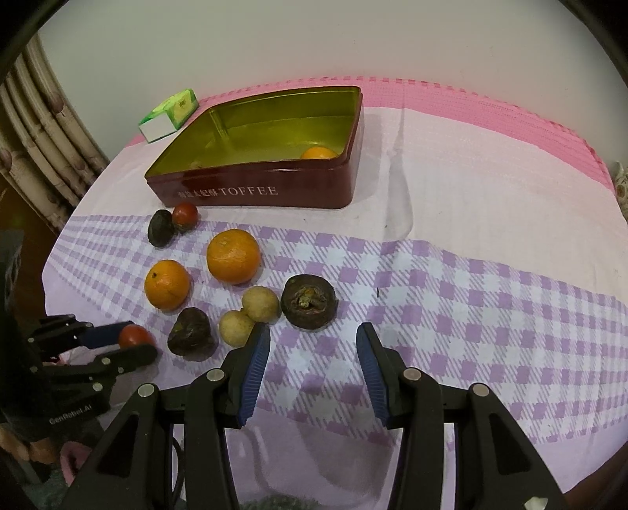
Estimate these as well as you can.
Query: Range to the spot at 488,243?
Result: 16.2 cm
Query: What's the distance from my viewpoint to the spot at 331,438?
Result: 11.9 cm
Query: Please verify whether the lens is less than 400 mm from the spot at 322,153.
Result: Yes
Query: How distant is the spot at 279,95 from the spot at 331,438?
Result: 37.7 cm
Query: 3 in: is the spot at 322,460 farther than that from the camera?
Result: Yes
